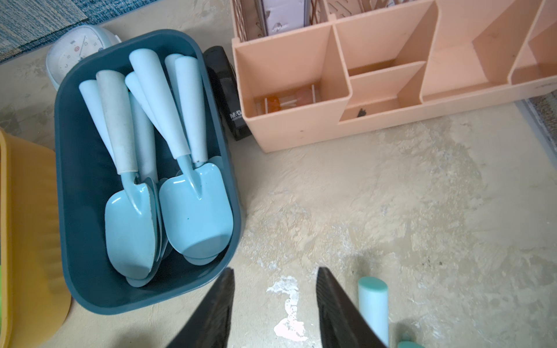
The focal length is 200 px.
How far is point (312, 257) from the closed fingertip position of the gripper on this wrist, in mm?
132

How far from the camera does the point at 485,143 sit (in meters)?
0.219

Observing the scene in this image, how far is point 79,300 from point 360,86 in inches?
12.10

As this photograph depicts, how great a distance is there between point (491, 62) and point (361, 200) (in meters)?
0.177

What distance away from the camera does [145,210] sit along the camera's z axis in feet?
0.669

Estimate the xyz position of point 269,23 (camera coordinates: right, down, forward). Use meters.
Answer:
(-0.006, -0.142, 0.199)

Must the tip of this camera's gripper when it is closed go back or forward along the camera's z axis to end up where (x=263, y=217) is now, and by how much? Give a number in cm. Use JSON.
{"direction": "forward", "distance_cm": 13.3}

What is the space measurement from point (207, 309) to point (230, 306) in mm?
24

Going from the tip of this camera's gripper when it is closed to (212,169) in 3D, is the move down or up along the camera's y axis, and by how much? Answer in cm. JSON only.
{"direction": "up", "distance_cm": 5.3}

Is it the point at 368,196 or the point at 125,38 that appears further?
the point at 125,38

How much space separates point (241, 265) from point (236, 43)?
0.207 metres

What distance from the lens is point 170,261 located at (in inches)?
8.76

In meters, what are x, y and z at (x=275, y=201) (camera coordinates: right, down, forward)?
(0.000, 0.031, 0.231)

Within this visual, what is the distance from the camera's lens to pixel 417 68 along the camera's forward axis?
0.584ft

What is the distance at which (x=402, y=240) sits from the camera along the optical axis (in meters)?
0.210

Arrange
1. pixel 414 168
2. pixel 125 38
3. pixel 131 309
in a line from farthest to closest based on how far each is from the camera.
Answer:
pixel 125 38 → pixel 414 168 → pixel 131 309

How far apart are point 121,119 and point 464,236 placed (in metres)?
0.377

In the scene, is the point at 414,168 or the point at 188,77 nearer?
the point at 188,77

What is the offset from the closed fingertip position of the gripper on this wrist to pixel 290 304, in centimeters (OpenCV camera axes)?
(1.6, 8.1, 11.4)

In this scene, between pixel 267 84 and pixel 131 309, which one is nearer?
pixel 131 309

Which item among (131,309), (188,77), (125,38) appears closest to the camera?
(131,309)

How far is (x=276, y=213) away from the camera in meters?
0.228

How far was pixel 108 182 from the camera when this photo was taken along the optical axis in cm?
23.1

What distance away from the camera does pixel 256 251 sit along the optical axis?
222mm

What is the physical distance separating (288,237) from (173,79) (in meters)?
0.211

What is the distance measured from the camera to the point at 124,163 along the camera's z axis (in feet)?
0.661

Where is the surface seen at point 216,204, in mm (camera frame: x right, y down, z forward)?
(-63, 32, 208)
